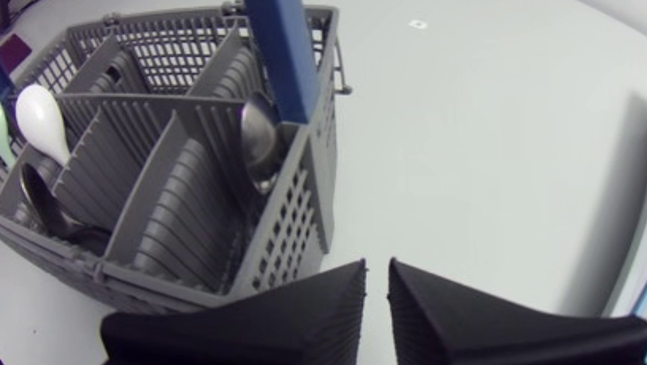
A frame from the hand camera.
- If I'm looking through this camera, how far away is point (113,51)?
- 21.5cm.
- Let me know the depth of point (611,262).
- 19.2cm.
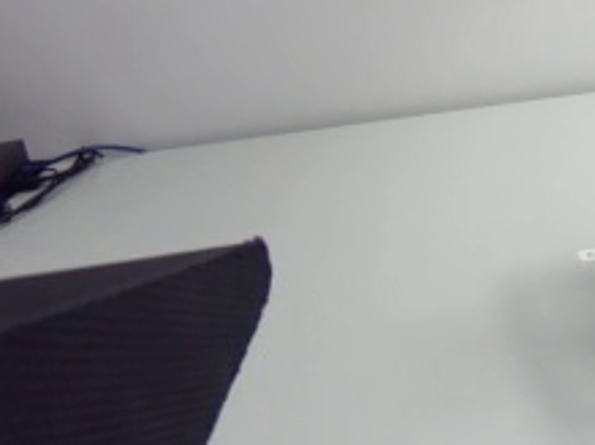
- If I'm looking through this camera, how far away is point (593,291)?
- 38.8cm.
- Let me know the depth of point (550,305).
- 39.0cm.
